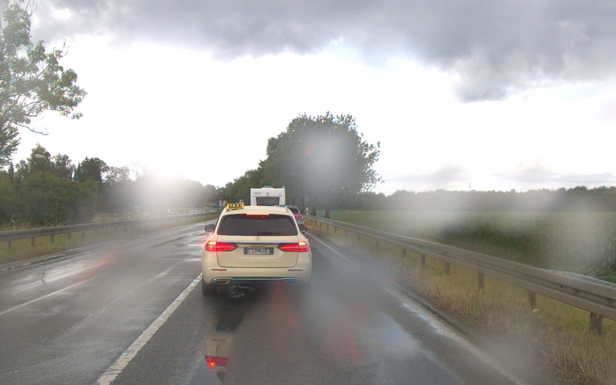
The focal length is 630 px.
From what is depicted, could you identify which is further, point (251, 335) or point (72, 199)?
point (72, 199)

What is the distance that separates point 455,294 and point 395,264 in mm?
4957

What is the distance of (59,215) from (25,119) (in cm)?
3661

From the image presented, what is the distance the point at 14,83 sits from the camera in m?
26.6

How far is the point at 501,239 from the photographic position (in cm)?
2993

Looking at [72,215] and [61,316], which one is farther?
[72,215]

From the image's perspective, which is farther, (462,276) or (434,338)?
(462,276)

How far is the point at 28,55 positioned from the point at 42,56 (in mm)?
558

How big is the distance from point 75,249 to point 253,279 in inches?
614

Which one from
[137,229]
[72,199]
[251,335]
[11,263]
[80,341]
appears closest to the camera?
[80,341]

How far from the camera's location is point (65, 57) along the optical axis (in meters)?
31.3

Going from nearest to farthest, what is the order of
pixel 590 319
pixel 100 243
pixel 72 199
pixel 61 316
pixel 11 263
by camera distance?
pixel 590 319, pixel 61 316, pixel 11 263, pixel 100 243, pixel 72 199

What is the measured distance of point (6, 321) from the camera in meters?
8.22

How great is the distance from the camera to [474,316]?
8385 millimetres

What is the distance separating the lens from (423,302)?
33.0 ft

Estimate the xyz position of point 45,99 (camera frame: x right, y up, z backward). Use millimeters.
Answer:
(-11753, 3982, -27861)

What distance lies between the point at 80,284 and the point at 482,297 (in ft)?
24.7

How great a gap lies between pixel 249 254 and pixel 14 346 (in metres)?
3.70

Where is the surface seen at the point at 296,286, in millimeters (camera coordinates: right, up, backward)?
(-181, -1377, -9563)

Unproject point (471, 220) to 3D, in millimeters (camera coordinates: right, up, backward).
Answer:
(9027, -1449, -34811)

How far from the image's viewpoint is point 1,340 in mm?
6846

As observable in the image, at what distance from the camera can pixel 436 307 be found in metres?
9.36

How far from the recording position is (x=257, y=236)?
31.5ft
